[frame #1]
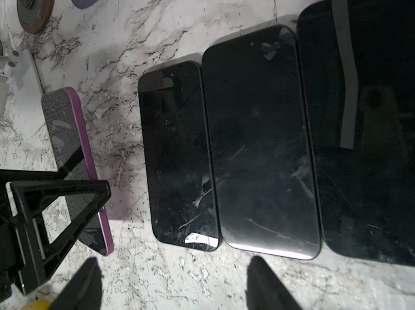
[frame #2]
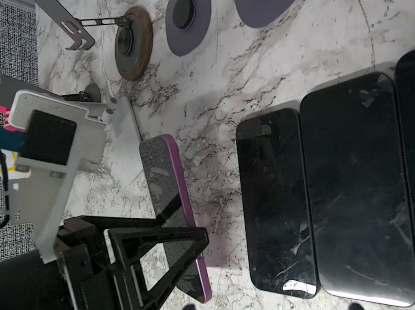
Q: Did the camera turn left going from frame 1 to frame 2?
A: yes
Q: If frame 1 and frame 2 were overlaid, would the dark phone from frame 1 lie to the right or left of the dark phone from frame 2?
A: left
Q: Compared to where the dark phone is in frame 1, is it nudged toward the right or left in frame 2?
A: right
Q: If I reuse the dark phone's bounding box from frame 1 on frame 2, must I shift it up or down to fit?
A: down
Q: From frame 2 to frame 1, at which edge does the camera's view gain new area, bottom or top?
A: bottom
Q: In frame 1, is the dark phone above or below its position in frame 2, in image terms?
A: above
